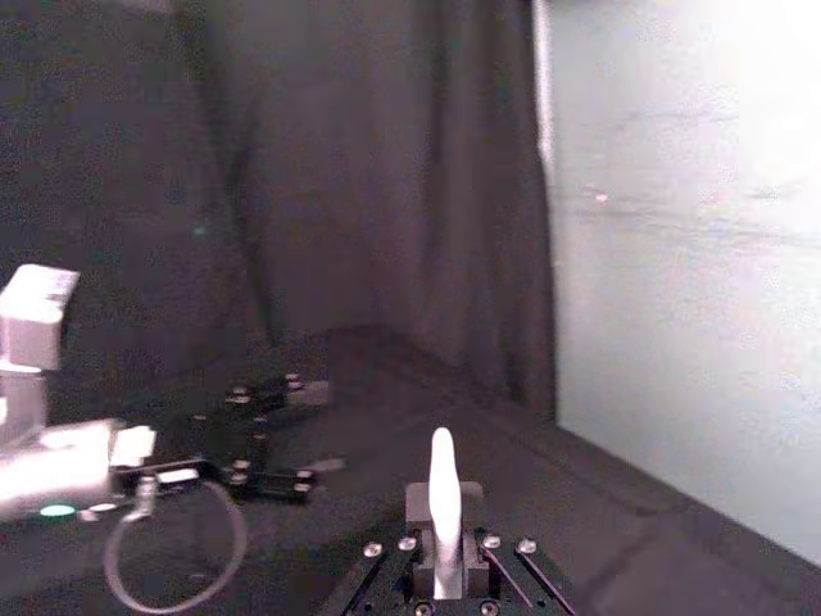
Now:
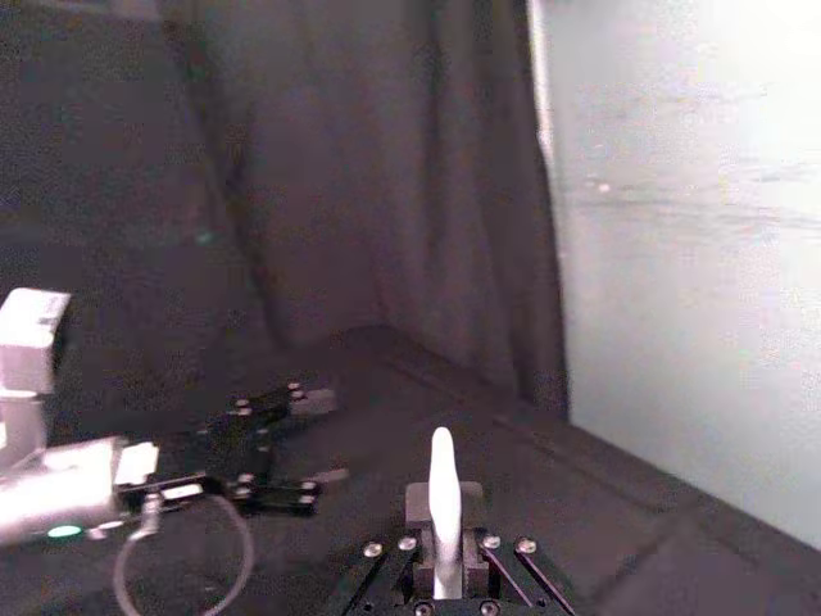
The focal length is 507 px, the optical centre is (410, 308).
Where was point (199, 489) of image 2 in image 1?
[195, 474]
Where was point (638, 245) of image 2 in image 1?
[632, 255]
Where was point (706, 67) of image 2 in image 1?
[705, 84]
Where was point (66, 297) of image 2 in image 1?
[75, 275]
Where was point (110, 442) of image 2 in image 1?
[108, 423]
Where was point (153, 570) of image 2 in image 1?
[142, 555]
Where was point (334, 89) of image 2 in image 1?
[339, 87]
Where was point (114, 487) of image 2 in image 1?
[110, 468]
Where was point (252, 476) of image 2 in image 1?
[248, 463]
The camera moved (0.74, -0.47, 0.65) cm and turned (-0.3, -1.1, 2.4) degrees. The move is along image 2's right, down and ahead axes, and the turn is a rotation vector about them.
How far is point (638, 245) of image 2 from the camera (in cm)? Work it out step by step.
Same point in image 1: (632, 255)
Lens distortion: small
Corrected for the turn = (632, 255) rotated by (0.3, 1.1, -2.4) degrees = (641, 242)
Parallax in x = 641 - 638 = 3 px, too small to triangulate
Depth ~ 73.3 cm
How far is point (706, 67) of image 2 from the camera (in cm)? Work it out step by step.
Same point in image 1: (705, 84)
Lens distortion: small
Corrected for the turn = (705, 84) rotated by (0.3, 1.1, -2.4) degrees = (709, 66)
Parallax in x = 709 - 706 = 3 px, too small to triangulate
Depth ~ 58.2 cm
